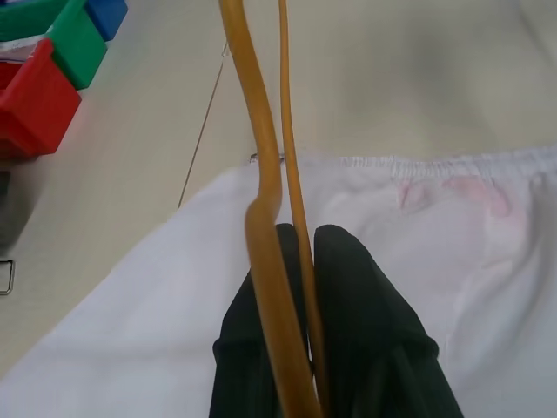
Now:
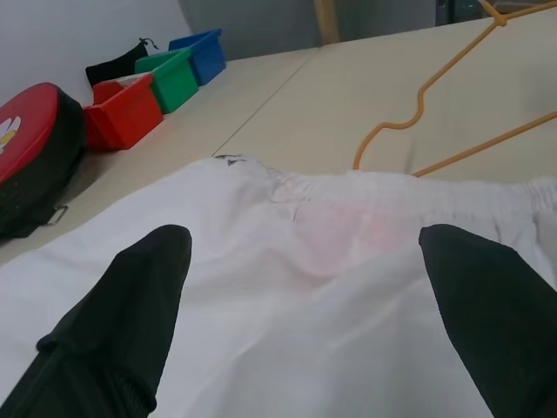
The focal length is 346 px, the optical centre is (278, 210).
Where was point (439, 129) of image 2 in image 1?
[470, 83]
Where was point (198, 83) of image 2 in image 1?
[105, 37]
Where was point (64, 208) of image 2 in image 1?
[10, 264]
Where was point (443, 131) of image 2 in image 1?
[475, 85]
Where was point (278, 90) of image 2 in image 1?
[228, 40]
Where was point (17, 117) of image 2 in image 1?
out of view
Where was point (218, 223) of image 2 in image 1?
hidden
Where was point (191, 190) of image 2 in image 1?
[227, 214]
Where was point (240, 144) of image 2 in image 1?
[228, 127]
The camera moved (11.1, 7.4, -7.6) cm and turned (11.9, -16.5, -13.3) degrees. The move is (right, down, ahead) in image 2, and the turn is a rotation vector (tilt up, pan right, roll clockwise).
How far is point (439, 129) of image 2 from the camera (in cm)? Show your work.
Same point in image 1: (470, 83)
Lens distortion: small
Corrected for the turn = (470, 83) rotated by (-11.9, 16.5, 13.3) degrees = (639, 207)
Disparity in x = 639 - 439 = 200 px
Pixels from centre = 639 - 278 = 361 px
Depth = (focal length · move right - pixels from centre · move ahead) / disparity = (346 · 11.1 - 361 · (-7.6)) / 200 = (3840.6 - (-2743.6)) / 200 = 6584.2 / 200 = 32.9 cm
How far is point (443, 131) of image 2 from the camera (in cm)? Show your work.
Same point in image 1: (475, 85)
Lens distortion: small
Corrected for the turn = (475, 85) rotated by (-11.9, 16.5, 13.3) degrees = (646, 211)
Disparity in x = 646 - 443 = 203 px
Pixels from centre = 646 - 278 = 368 px
Depth = (focal length · move right - pixels from centre · move ahead) / disparity = (346 · 11.1 - 368 · (-7.6)) / 203 = (3840.6 - (-2796.8)) / 203 = 6637.4 / 203 = 32.7 cm
